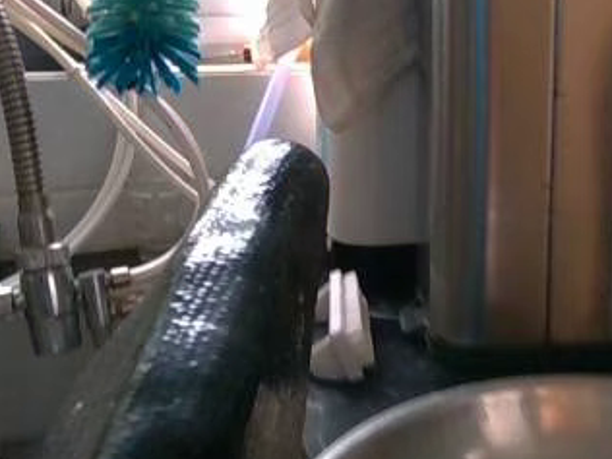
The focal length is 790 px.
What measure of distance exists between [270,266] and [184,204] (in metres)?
0.46

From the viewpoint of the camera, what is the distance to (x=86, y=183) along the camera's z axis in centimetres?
54.9

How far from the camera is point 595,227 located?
0.35m

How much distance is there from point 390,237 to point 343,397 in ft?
0.44

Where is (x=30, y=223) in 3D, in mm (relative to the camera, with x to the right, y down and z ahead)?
(-130, -4, 385)

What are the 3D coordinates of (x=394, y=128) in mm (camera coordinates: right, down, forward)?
(51, -57, 432)

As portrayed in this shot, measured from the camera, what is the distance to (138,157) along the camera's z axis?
20.60 inches

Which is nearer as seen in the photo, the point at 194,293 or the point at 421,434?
the point at 194,293

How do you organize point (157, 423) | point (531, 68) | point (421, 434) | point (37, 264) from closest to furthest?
point (157, 423), point (421, 434), point (531, 68), point (37, 264)

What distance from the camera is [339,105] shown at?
0.43m

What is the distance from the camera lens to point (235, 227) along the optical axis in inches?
3.00

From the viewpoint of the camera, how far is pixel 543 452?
262 mm

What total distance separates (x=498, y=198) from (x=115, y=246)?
298 mm

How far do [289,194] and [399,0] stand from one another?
35.6 cm

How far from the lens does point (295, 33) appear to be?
52.7 centimetres

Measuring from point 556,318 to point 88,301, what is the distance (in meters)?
0.23

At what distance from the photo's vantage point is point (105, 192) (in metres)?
0.53

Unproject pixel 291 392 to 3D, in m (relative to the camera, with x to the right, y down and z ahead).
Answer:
(-0.001, 0.015, 0.072)

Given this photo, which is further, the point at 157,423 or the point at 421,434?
the point at 421,434

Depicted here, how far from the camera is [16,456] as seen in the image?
528mm

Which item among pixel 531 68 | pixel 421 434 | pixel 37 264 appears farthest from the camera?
pixel 37 264

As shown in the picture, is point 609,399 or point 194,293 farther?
point 609,399
